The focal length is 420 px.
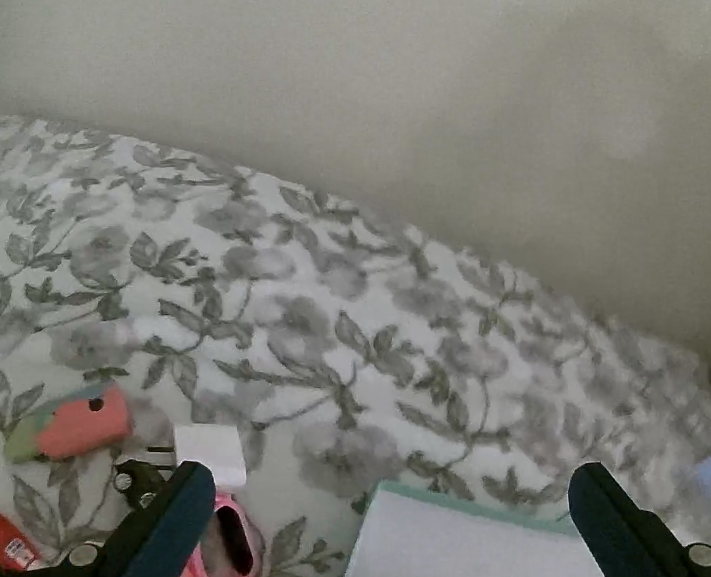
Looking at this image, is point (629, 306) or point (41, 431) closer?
point (41, 431)

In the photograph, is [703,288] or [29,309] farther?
[703,288]

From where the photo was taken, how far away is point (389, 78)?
0.42m

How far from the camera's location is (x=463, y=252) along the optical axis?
0.47m

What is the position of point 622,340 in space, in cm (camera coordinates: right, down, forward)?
(32.7, 5.5, 44.1)

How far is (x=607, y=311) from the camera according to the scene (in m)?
0.48

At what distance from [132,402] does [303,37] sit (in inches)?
15.75

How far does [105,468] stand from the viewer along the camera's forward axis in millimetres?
222

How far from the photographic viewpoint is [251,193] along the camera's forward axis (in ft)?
1.48

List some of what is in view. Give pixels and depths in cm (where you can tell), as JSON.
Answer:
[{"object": "pink loop-shaped band", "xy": [229, 549]}, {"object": "small red tube", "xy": [5, 538]}, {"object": "white cube charger plug", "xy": [208, 450], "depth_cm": 22.4}]

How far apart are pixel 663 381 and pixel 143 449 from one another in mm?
553

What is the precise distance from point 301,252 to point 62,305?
227 millimetres

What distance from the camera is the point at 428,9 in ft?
1.20

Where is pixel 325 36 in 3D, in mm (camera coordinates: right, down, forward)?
(-37, -280, 407)

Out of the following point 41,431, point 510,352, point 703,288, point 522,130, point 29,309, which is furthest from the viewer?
point 703,288

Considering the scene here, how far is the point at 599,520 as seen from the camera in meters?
0.08

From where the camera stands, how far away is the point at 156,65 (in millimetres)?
452

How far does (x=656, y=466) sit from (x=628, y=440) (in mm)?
46
